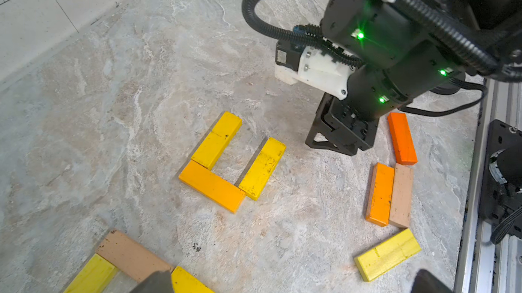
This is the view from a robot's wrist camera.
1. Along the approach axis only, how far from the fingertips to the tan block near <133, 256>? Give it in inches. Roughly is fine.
Roughly 5 in ahead of the tips.
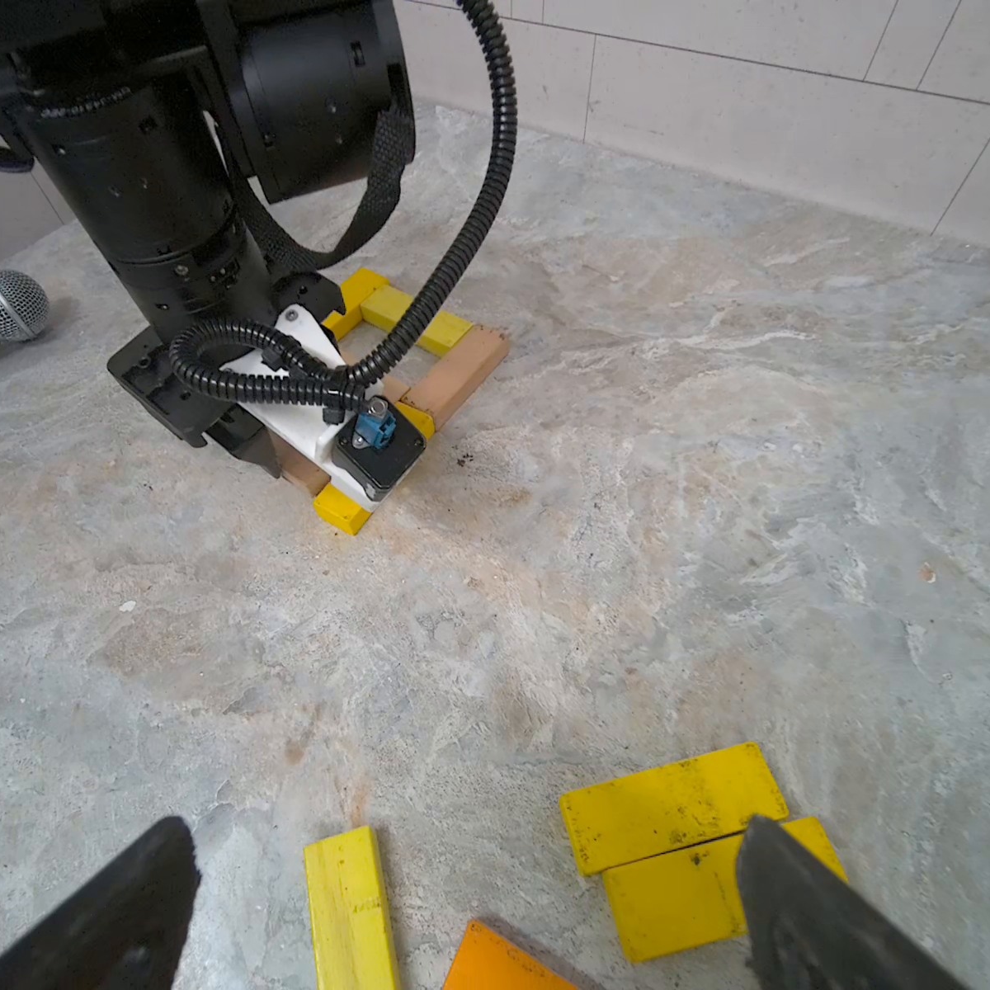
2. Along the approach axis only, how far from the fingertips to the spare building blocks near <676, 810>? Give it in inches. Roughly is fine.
Roughly 4 in ahead of the tips.
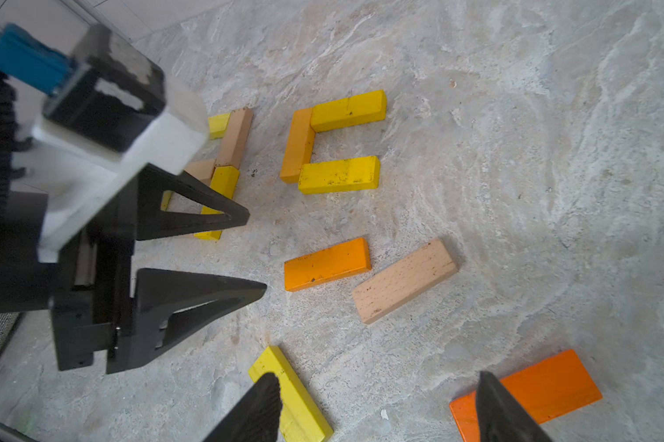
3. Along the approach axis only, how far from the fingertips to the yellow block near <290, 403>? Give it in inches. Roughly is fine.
Roughly 4 in ahead of the tips.
